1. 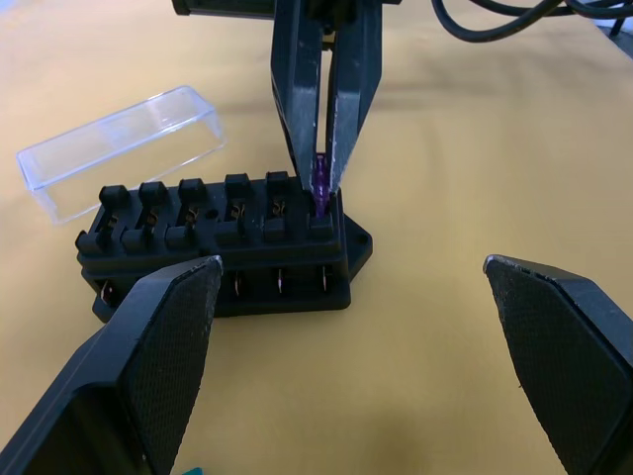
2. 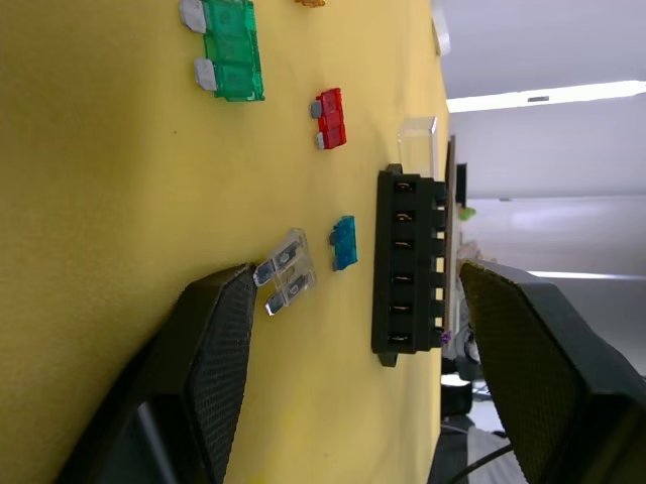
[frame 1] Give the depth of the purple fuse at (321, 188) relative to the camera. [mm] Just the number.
131
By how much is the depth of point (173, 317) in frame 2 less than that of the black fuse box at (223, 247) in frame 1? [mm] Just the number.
65
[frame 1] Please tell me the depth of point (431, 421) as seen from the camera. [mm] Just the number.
118
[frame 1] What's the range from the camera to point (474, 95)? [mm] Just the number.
234
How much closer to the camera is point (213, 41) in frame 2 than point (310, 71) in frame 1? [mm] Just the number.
45
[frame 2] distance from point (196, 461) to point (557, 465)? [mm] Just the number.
55
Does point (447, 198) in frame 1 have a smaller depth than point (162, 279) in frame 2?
no
